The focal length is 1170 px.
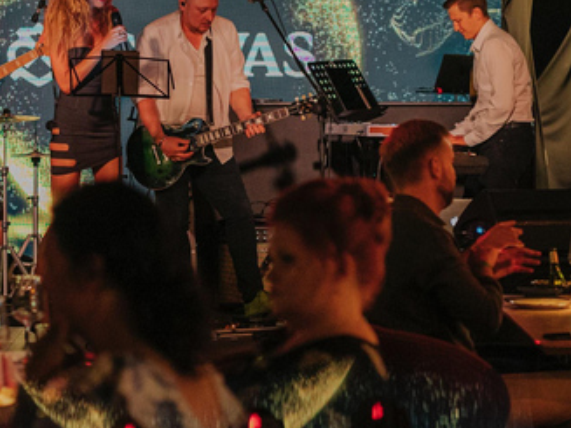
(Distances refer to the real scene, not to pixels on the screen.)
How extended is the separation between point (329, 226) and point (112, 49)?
4593 mm

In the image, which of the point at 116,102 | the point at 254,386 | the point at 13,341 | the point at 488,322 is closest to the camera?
the point at 254,386

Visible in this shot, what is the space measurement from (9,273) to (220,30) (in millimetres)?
2287

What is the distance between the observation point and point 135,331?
2075mm

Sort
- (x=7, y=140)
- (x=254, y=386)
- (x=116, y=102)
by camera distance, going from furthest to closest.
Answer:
(x=7, y=140) > (x=116, y=102) > (x=254, y=386)

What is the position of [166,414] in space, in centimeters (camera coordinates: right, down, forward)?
(-20, 33, 194)

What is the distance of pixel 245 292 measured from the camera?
7226 mm

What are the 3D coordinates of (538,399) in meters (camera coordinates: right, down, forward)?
(0.79, 0.58, 3.86)

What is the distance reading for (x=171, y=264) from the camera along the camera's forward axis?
2143 millimetres

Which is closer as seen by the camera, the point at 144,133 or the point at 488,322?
the point at 488,322

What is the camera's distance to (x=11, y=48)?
10215mm

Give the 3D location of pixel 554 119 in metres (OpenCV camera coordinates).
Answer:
(2.41, -0.86, 10.82)

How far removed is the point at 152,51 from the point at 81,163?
0.90 metres

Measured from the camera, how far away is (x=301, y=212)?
97.2 inches

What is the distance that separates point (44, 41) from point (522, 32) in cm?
507

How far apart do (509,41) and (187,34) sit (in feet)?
7.72

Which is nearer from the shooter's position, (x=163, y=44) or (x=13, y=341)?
(x=13, y=341)

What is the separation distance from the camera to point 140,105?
692cm

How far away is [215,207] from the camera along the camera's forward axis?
708cm

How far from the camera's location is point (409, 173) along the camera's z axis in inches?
145

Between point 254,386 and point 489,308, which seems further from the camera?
point 489,308

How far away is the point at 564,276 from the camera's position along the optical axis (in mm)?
5134

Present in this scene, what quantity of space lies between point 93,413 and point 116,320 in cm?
19
